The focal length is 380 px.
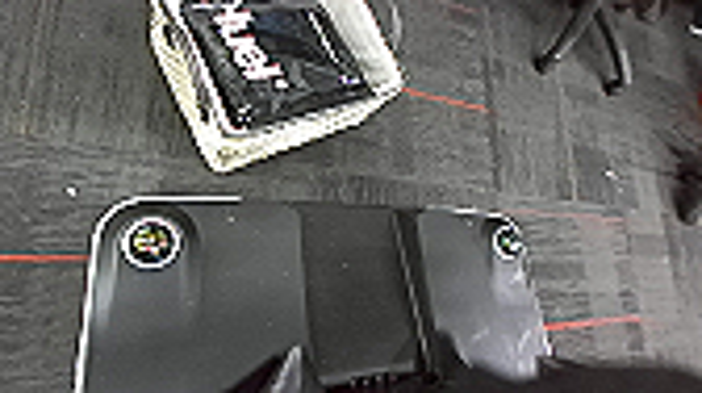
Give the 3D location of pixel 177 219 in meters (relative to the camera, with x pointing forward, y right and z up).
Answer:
(0.427, -0.193, -0.014)

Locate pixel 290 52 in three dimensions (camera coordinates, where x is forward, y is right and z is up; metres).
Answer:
(0.663, -0.099, 0.275)

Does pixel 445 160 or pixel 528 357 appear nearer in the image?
pixel 528 357

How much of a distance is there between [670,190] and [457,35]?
1.18 metres

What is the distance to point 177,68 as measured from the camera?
0.63m

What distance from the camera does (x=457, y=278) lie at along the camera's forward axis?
0.58 metres

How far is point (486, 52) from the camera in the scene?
45.89 inches

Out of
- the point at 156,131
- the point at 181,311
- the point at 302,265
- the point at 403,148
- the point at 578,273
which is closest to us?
the point at 181,311

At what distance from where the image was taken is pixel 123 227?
1.294 feet

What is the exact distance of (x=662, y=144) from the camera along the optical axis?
5.178ft

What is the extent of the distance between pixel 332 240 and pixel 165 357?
0.26 metres

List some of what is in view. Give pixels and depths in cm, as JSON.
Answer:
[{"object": "floor", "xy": [549, 181], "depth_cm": 118.4}, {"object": "basket", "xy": [277, 68], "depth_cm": 64.1}]

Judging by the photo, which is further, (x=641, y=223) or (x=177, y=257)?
(x=641, y=223)

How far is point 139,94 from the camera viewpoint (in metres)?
0.69

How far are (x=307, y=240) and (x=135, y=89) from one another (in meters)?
0.45

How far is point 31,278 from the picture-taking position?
1.863 feet

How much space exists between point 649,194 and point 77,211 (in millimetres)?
1831

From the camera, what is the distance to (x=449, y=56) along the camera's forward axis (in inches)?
42.68
